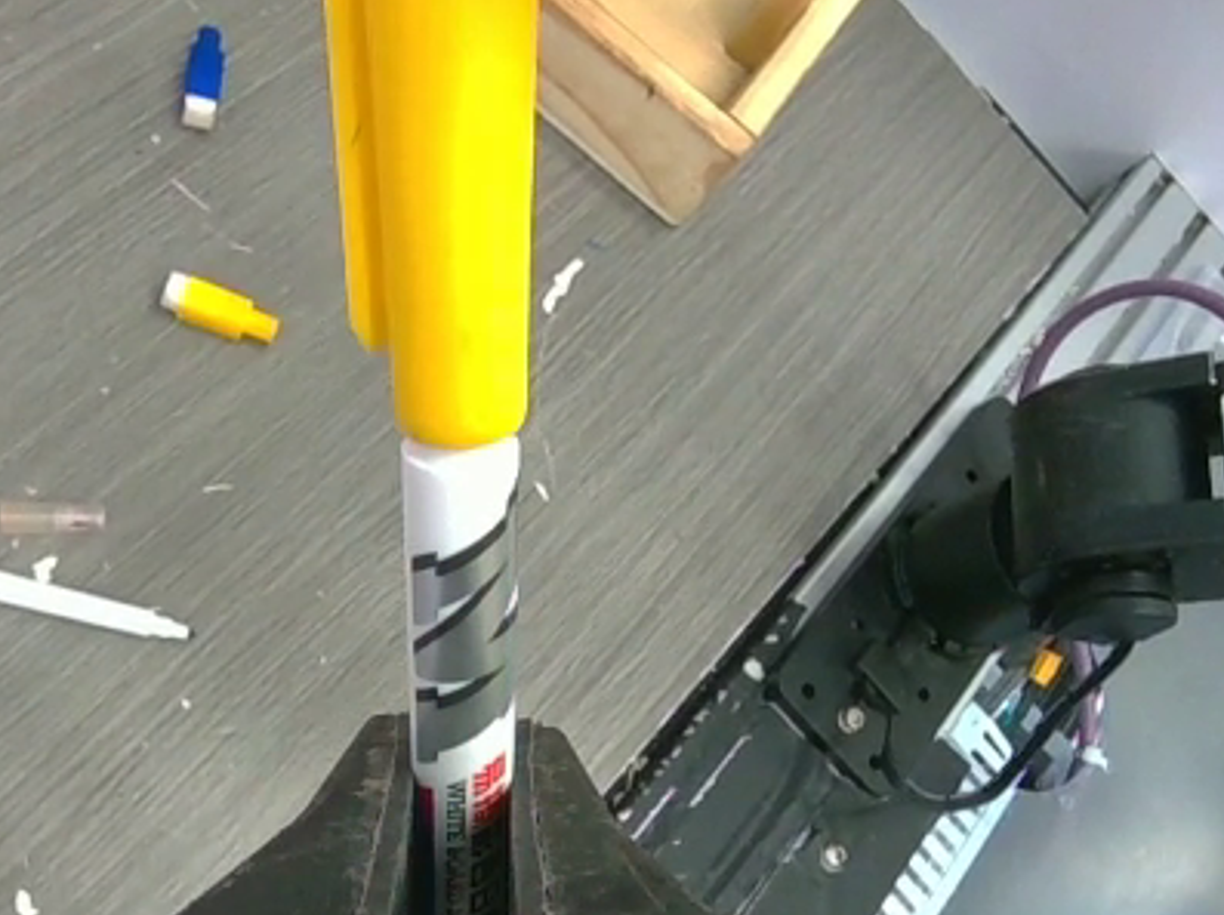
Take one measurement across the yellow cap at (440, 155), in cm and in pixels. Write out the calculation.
Physical span: about 1.4 cm
Edge pixels: (337, 155), (531, 155)
Span in pixels = 531 - 337 = 194 px
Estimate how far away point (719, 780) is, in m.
0.465
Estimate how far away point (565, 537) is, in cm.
46.7
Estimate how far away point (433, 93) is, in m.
0.079
